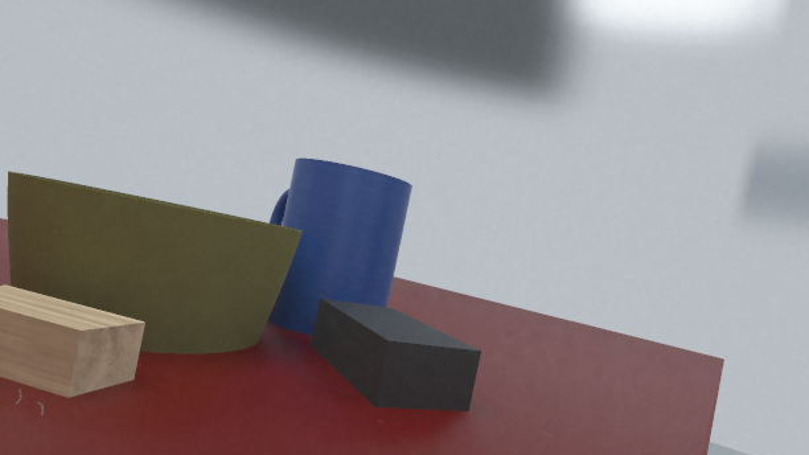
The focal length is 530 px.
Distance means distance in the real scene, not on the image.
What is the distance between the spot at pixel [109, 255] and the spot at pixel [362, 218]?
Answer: Roughly 156 millimeters.
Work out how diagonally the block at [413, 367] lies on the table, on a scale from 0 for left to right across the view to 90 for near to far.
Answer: Roughly 64 degrees.
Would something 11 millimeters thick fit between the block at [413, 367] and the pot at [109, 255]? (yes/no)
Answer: Yes.
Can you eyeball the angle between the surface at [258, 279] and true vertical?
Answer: Roughly 10 degrees.
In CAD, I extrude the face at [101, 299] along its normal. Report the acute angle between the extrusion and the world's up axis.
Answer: Roughly 79 degrees.
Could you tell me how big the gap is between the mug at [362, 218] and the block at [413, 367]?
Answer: Roughly 23 millimeters.
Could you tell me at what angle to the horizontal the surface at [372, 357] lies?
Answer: Roughly 90 degrees.
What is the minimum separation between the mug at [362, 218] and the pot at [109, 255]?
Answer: Roughly 13 millimeters.
